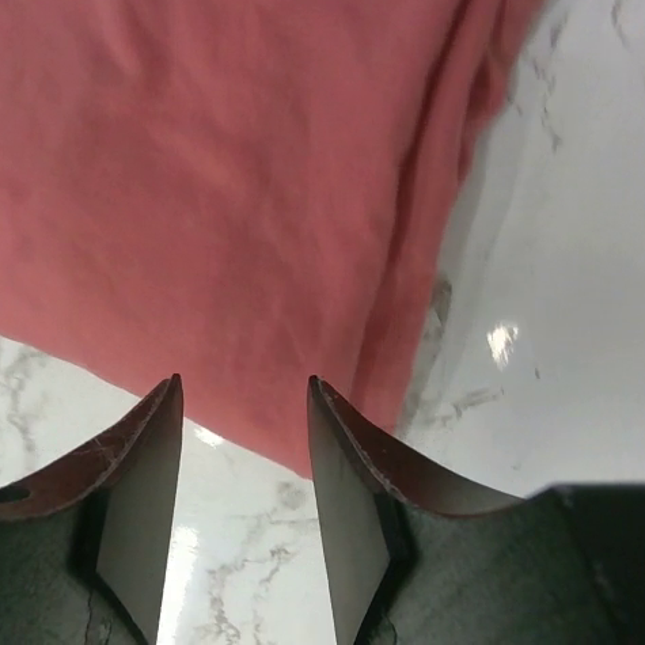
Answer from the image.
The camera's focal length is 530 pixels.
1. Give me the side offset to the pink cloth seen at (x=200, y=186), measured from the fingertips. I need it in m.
left 0.015 m
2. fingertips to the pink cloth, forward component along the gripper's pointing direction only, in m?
0.079 m
